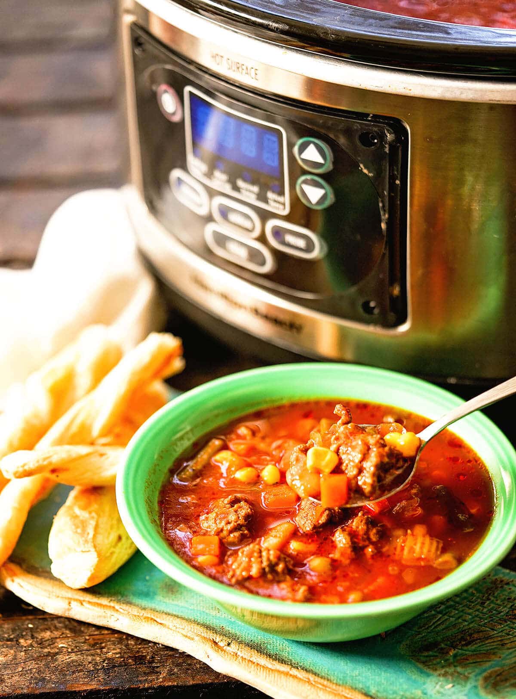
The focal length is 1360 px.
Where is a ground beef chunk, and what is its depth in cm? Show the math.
Pixel: (363, 456)
Endpoints: (334, 410), (388, 487)
Size in the image = √((388 − 334)² + (487 − 410)²) = 94 px
Real size ≈ 3.9 cm
Distance = focal length × real size ÷ size in the image = 1360 × 3.9 ÷ 94 = 56.4 cm
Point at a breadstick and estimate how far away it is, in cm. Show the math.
Pixel: (117, 391)
Endpoints: (38, 447), (177, 338)
Size in the image = √((177 − 38)² + (447 − 338)²) = 177 px
Real size ≈ 8.7 cm
Distance = focal length × real size ÷ size in the image = 1360 × 8.7 ÷ 177 = 66.8 cm
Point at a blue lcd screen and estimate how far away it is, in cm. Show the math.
Pixel: (234, 137)
Endpoints: (190, 112), (279, 163)
Size in the image = √((279 − 190)² + (163 − 112)²) = 103 px
Real size ≈ 4.8 cm
Distance = focal length × real size ÷ size in the image = 1360 × 4.8 ÷ 103 = 63.4 cm
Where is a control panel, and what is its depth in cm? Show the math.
Pixel: (275, 188)
Endpoints: (135, 79), (405, 278)
Size in the image = √((405 − 135)² + (278 − 79)²) = 335 px
Real size ≈ 15.8 cm
Distance = focal length × real size ÷ size in the image = 1360 × 15.8 ÷ 335 = 64.1 cm
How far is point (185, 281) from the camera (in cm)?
72.2
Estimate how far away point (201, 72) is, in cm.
63.5
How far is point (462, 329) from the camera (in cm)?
62.4
